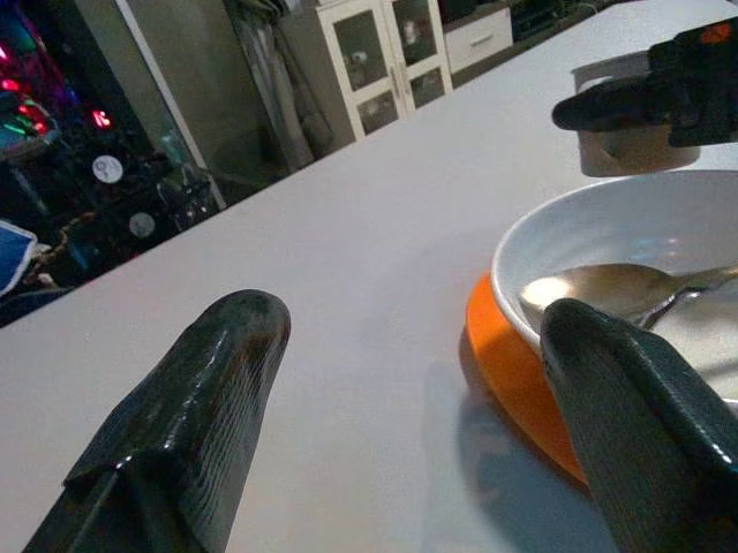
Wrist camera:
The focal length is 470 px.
Estimate the distance between the camera and point <619, 249>. (Unit: mm) Answer: 248
How far off is point <233, 491> from point <45, 174>? (Unit: mm) Answer: 989
distance from point <419, 363> to point <624, 281>? (Unit: mm) Answer: 118
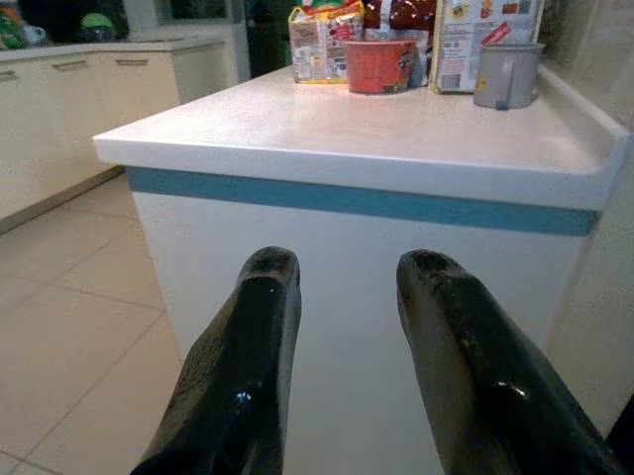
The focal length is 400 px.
Estimate the distance between the camera and point <46, 428>. (Unit: mm) Answer: 1012
How far off is point <554, 165> from point <427, 75>? (Unit: mm) Answer: 441
distance from point <46, 428> to point <348, 174>? (Unit: mm) Answer: 1081
